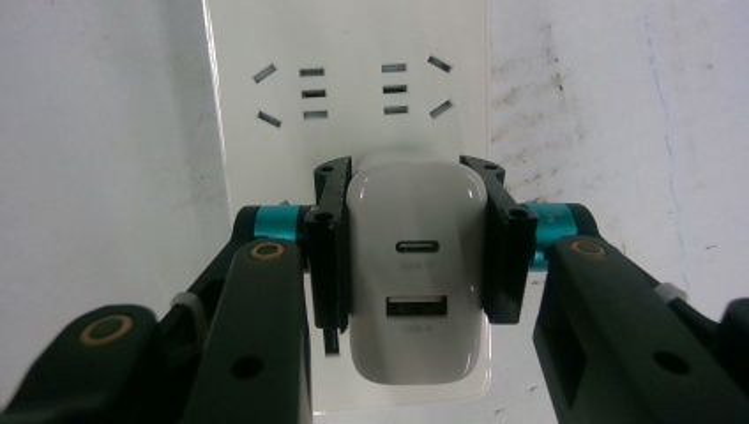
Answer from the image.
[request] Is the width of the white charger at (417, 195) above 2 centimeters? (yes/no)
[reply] Yes.
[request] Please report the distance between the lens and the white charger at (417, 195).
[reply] I'd say 9 centimeters.
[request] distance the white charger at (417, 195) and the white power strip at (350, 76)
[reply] Best guess: 5 centimeters.
